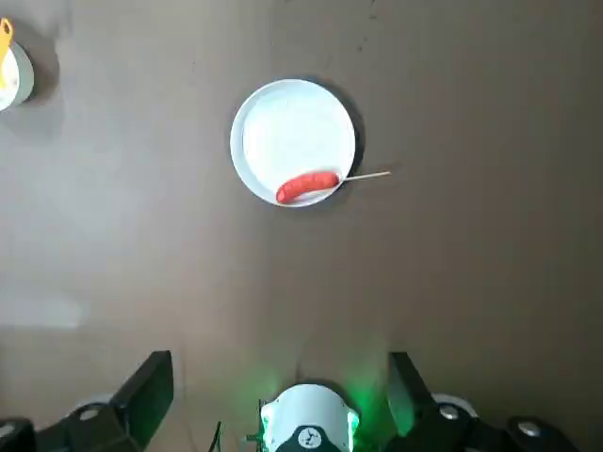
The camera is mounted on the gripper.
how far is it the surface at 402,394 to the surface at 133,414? 8.2cm
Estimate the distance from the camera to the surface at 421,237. 58.9cm
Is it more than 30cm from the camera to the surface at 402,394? nope
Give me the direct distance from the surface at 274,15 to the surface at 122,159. 31.6cm
